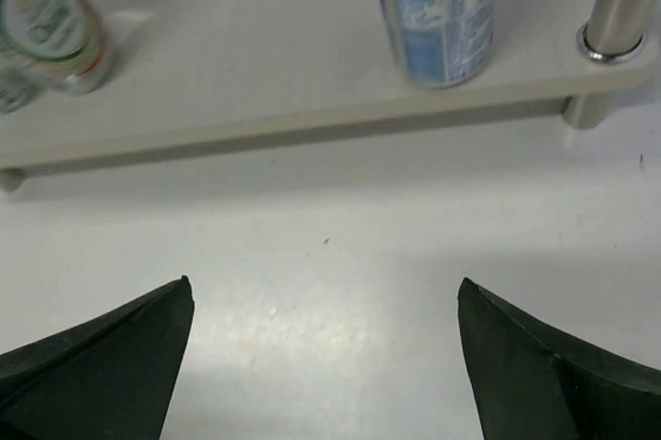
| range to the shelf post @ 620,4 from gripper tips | 18.1 cm |
